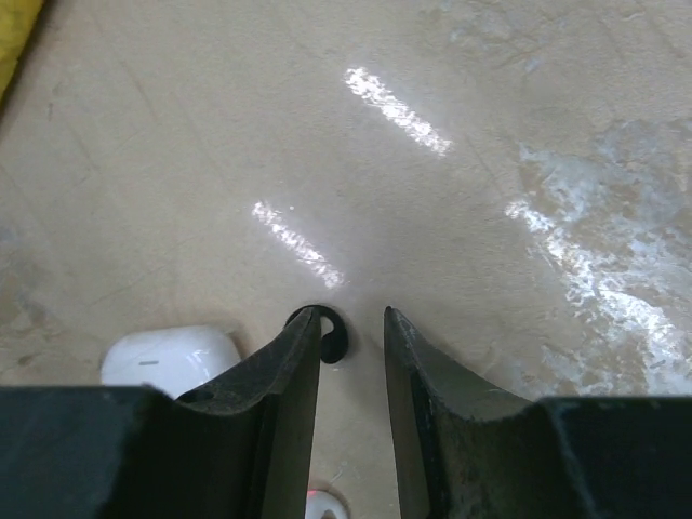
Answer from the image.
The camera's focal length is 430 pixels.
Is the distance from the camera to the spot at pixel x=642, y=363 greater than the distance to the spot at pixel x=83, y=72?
No.
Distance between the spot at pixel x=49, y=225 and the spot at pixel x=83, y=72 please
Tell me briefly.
approx 0.079 m
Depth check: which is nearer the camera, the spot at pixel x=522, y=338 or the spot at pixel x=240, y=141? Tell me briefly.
The spot at pixel x=522, y=338.
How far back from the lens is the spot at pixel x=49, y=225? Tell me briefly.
Looks like 0.219 m.
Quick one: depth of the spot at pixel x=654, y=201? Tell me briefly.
The depth is 0.142 m.
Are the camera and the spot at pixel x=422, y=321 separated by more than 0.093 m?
Yes.
